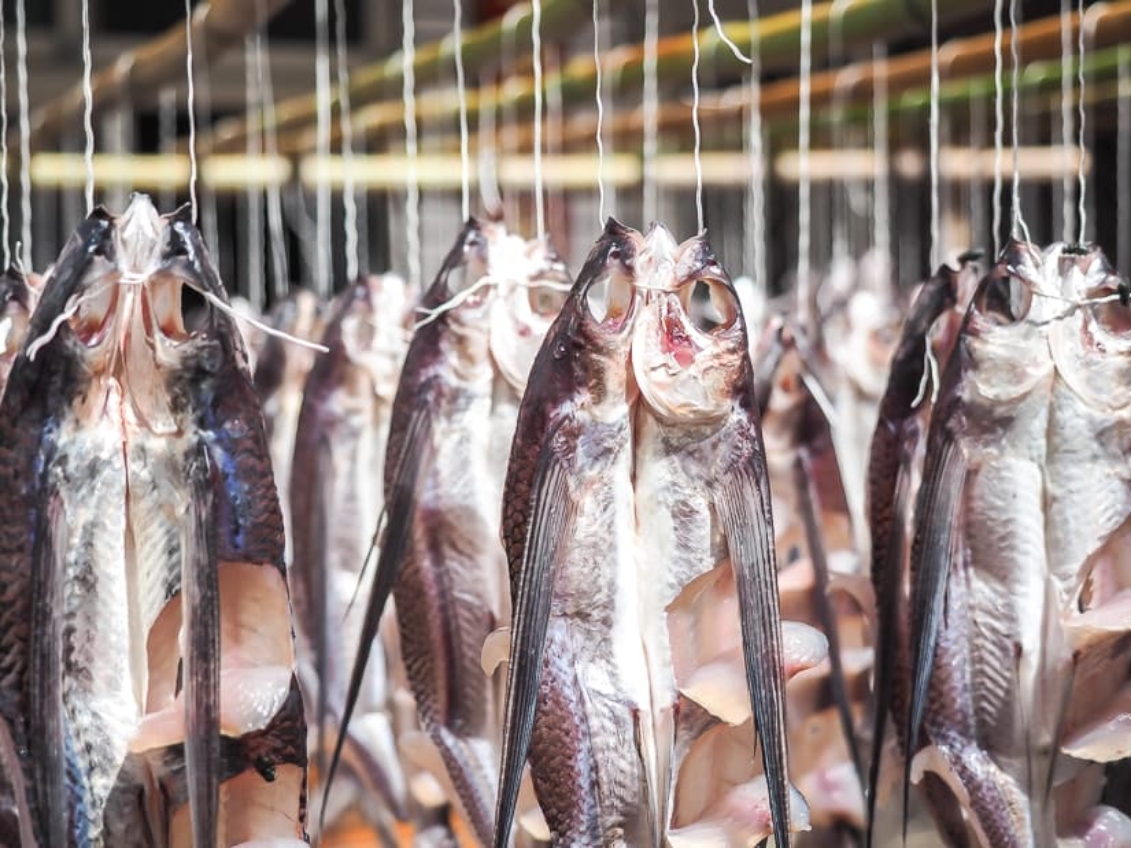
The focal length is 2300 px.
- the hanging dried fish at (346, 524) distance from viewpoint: 90.3 centimetres
